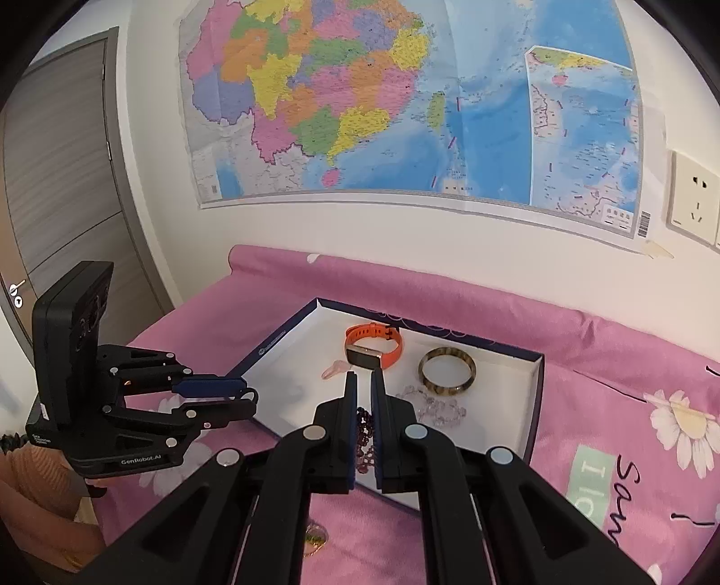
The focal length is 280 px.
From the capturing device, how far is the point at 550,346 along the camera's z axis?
28.6cm

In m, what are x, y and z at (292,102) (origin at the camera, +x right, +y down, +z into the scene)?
(-0.108, -0.325, 0.330)

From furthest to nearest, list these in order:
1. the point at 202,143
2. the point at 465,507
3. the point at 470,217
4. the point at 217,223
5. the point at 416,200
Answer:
the point at 217,223, the point at 202,143, the point at 416,200, the point at 470,217, the point at 465,507

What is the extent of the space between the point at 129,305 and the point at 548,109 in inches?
66.33

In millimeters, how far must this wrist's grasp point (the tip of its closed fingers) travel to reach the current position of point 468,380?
169

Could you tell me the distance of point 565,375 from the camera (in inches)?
9.23

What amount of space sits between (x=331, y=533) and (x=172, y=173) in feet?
3.339

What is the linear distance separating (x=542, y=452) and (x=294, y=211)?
500 mm

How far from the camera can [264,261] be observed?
54.5cm

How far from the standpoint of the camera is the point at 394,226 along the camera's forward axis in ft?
1.209

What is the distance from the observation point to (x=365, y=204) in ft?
1.232

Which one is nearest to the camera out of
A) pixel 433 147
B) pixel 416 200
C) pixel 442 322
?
pixel 433 147

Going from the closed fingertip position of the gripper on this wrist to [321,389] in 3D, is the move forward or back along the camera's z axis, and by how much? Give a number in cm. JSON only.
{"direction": "forward", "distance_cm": 15.7}

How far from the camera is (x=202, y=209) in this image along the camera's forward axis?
66.3 cm

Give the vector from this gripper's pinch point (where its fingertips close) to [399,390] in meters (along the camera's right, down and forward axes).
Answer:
(0.038, 0.044, 0.142)

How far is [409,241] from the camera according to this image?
1.210ft

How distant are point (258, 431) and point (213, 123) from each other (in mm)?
626

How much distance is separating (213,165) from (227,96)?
18.9 centimetres

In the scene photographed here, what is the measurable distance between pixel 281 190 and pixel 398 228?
0.778ft

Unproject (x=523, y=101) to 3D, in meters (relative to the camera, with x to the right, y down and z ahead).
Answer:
(0.167, -0.217, 0.185)

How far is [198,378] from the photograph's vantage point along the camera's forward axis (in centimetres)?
17.8

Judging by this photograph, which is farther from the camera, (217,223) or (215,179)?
(217,223)

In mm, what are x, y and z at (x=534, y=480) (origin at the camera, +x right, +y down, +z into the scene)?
(42, 41, 48)

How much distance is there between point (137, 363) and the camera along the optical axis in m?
0.162

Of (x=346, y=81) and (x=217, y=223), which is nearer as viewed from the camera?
(x=346, y=81)

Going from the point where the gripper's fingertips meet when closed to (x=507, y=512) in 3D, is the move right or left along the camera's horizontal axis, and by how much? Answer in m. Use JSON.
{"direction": "right", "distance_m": 0.031}

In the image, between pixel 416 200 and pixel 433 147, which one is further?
pixel 416 200
